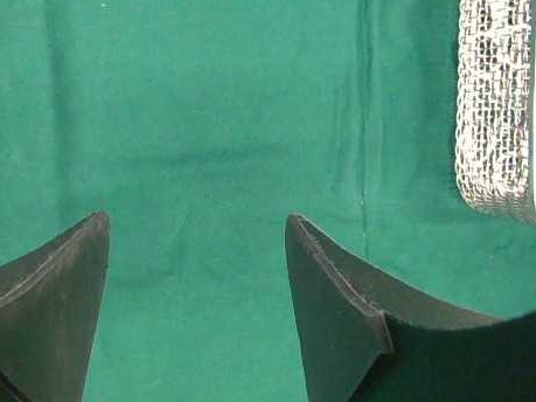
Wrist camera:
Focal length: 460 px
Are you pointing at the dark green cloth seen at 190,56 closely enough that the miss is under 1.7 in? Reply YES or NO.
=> YES
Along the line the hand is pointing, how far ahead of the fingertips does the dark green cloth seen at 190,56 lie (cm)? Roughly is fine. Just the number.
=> 13
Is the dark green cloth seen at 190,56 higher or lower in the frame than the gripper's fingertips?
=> higher
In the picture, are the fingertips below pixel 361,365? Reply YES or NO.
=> NO
